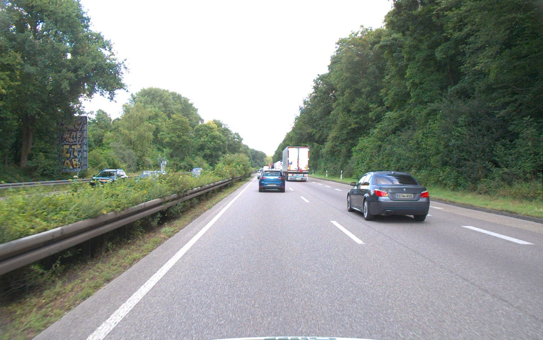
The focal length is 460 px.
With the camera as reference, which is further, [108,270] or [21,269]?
[108,270]

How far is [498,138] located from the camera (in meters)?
23.9

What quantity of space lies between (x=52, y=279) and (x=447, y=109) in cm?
2545

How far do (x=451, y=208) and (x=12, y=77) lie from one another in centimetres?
2949

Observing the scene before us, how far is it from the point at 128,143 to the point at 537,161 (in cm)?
6745

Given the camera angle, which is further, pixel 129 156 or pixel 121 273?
pixel 129 156

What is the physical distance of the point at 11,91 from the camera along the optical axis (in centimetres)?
3037

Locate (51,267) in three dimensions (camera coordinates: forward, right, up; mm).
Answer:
(6468, -3179, -1346)

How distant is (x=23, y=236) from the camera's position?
196 inches

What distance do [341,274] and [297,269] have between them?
2.19ft

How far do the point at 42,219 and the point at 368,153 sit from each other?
4327cm

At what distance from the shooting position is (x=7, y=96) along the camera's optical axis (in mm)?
30759

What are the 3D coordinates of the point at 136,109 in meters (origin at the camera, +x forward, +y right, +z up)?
(77.86, -23.83, 9.36)

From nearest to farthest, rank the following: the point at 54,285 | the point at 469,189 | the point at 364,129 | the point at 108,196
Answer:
the point at 54,285, the point at 108,196, the point at 469,189, the point at 364,129

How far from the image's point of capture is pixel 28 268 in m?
5.07

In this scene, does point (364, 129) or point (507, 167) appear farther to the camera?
point (364, 129)

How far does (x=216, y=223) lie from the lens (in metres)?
12.8

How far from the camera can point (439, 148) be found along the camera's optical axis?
28604mm

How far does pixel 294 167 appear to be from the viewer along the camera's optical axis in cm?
5350

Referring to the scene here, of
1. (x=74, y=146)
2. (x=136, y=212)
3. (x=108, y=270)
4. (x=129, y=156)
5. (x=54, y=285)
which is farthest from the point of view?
(x=129, y=156)

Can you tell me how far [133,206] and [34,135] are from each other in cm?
3695

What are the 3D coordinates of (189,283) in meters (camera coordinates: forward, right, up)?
(6.03, -1.14, -1.46)

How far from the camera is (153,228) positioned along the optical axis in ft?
37.6
